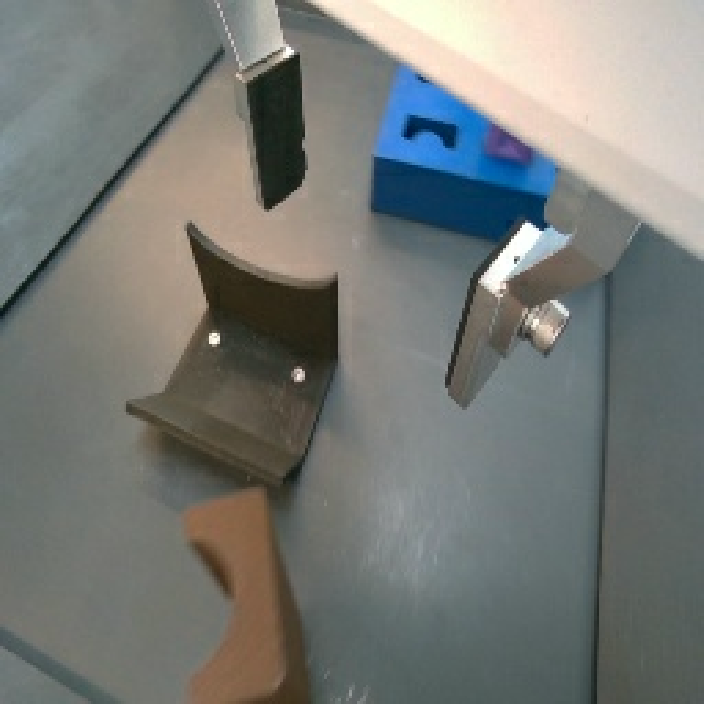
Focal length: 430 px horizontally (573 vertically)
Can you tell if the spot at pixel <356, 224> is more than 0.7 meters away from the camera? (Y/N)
N

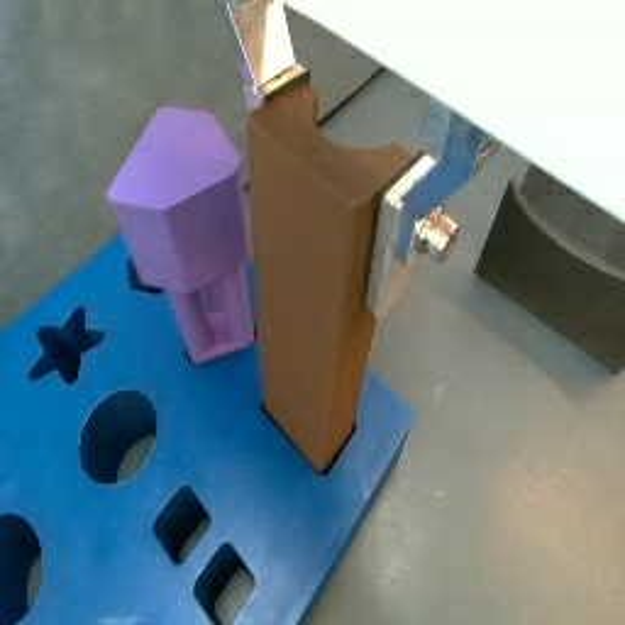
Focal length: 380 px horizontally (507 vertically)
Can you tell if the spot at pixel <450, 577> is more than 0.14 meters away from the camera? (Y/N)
Y

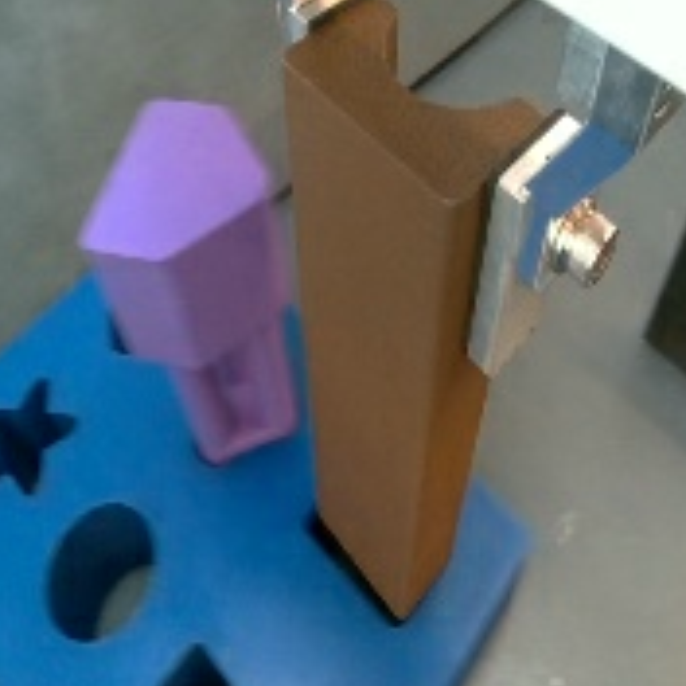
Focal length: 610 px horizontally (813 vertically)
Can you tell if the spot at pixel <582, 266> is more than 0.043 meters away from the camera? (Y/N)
Y

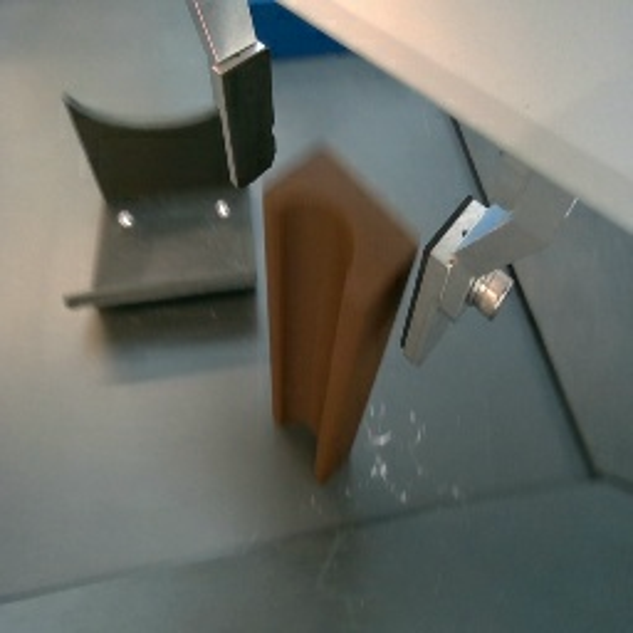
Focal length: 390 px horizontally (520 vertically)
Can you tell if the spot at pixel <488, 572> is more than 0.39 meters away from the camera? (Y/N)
N

